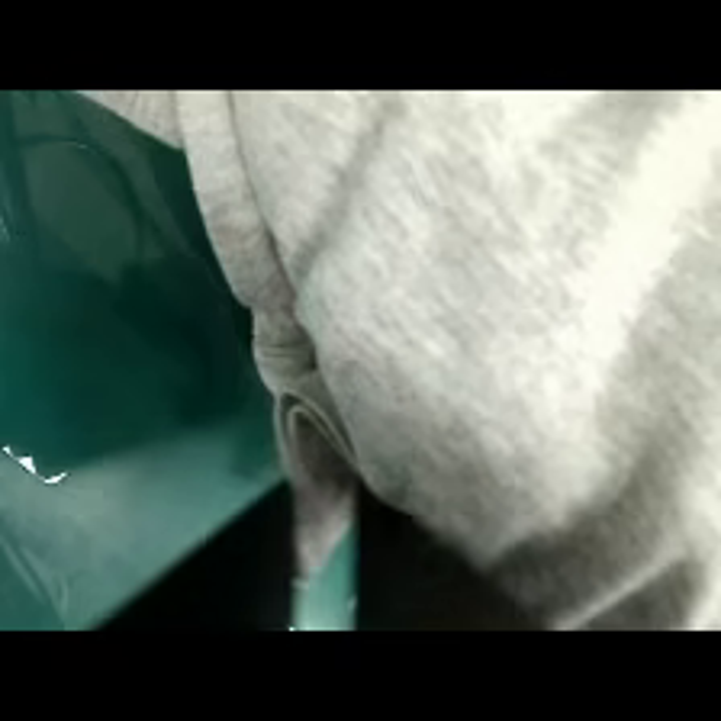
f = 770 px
Give the depth of the surface at column 20, row 130 relative to the camera.

approx. 14.4 cm

